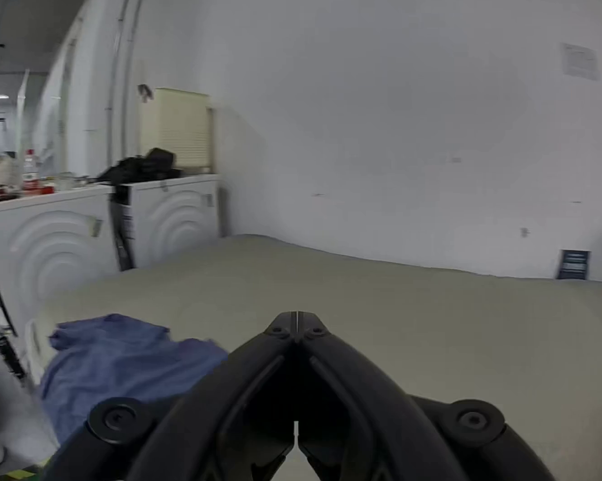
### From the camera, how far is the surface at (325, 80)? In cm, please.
About 106.1 centimeters.

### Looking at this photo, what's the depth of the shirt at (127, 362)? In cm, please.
About 41.4 centimeters.

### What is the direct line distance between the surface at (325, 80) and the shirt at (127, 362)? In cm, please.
About 129.4 centimeters.

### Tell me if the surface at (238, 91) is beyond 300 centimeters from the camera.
No.

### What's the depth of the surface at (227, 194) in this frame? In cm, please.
About 154.4 centimeters.

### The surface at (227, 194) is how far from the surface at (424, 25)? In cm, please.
About 143.0 centimeters.

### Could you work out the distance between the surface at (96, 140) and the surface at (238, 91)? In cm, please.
About 111.6 centimeters.

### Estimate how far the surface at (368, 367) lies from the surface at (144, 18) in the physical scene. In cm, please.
About 249.2 centimeters.

